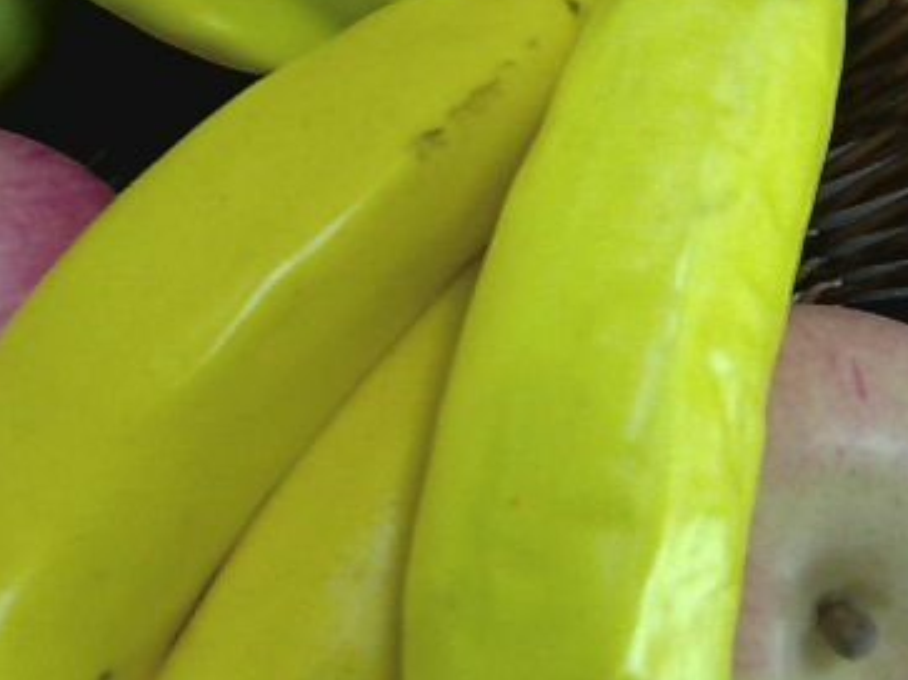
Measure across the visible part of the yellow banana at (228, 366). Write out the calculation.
True size: about 4.3 cm
Opposite edges: (68, 250), (317, 431)
Size in pixels = sqrt((317 - 68)^2 + (431 - 250)^2) = 308 px
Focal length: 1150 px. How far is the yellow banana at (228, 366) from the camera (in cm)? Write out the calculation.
Distance from the camera = focal length * true size / size in pixels = 1150 * 4.3 / 308 = 16.1 cm
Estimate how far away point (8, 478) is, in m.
0.145
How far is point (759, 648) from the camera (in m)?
0.161
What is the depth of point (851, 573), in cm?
16.2
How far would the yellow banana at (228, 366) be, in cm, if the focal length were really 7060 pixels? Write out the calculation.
Distance from the camera = focal length * true size / size in pixels = 7060 * 4.3 / 308 = 98.6 cm
